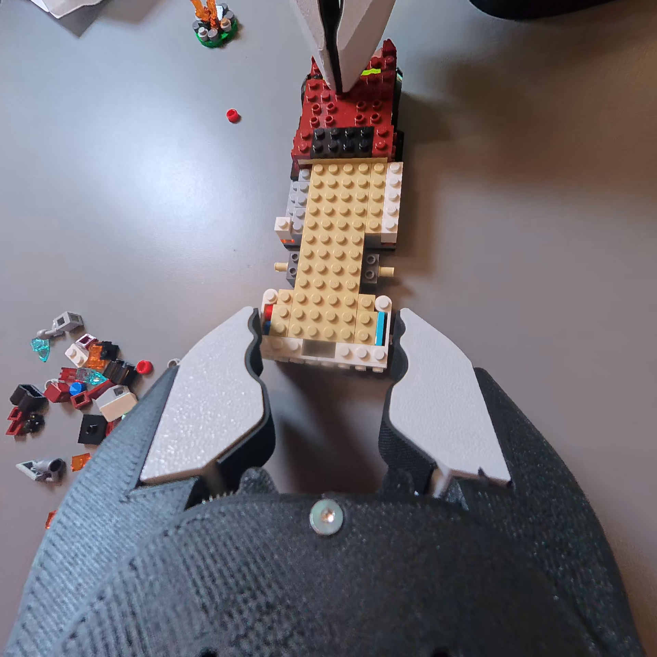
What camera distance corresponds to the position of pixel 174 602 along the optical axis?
40 mm

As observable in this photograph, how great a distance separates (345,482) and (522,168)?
0.192 metres

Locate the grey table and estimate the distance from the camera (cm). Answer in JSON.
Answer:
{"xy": [533, 248], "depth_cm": 14.3}

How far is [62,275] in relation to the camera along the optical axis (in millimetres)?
188

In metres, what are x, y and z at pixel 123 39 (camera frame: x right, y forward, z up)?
(-0.168, 0.226, 0.236)

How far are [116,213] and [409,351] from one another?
21.8cm

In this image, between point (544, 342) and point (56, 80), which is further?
point (56, 80)

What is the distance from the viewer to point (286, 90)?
0.621 ft

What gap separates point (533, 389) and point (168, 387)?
6.01 inches

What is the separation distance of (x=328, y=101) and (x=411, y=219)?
0.079 m

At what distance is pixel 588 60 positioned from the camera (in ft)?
0.517

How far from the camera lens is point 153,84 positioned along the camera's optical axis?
21.0 centimetres

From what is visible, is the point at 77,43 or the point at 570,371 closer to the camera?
the point at 570,371

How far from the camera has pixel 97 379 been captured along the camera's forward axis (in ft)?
0.541

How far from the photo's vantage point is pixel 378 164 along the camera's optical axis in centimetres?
14.2

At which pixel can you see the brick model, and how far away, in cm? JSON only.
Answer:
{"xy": [337, 248], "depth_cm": 13.7}

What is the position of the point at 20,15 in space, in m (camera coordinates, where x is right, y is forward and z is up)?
(-0.285, 0.255, 0.289)

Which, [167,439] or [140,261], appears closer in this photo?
[167,439]

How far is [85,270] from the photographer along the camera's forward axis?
186 millimetres
